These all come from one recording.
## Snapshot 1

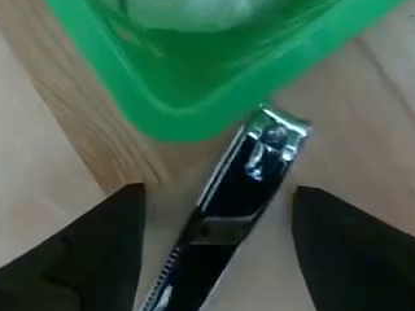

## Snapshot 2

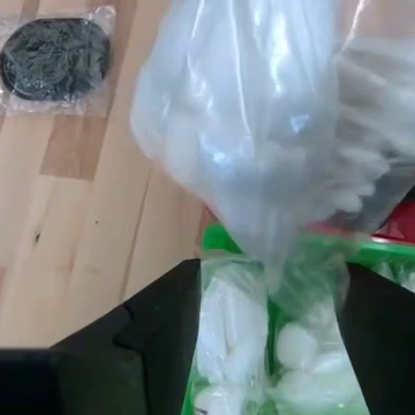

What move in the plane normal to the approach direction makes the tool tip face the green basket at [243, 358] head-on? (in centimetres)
Left by 0.5 centimeters / down by 6.7 centimeters
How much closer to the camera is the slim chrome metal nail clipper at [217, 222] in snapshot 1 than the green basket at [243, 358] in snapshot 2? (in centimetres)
7.0 centimeters
